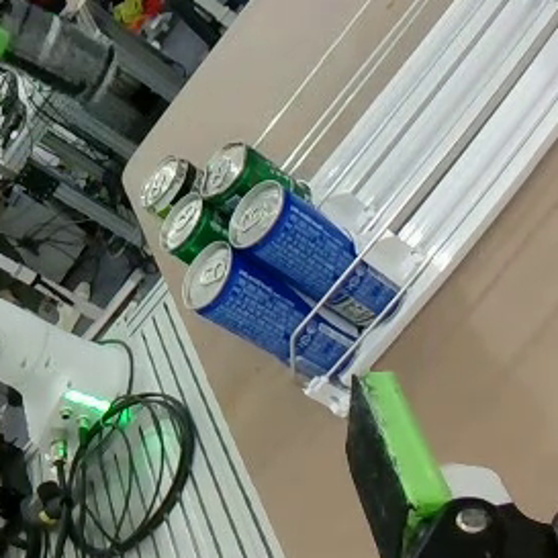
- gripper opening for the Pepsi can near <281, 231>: 4.8 cm
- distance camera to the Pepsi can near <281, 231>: 47.0 cm
